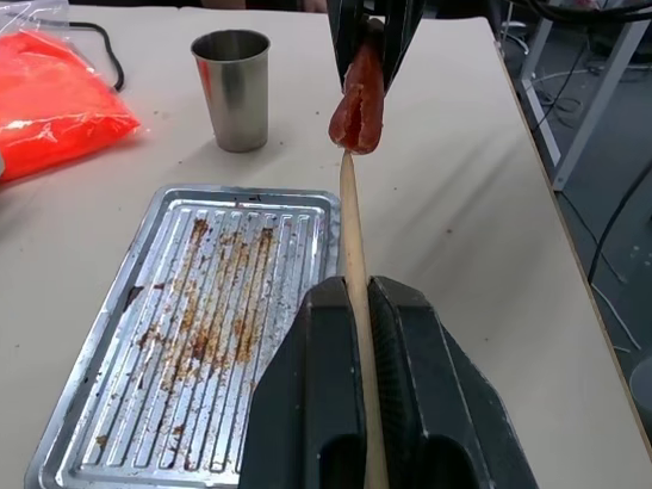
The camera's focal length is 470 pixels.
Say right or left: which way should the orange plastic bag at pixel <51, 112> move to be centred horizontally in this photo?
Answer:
right
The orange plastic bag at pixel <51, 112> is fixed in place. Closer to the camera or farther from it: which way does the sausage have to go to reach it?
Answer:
farther
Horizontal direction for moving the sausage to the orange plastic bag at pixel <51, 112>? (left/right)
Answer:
left
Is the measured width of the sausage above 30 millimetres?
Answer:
no
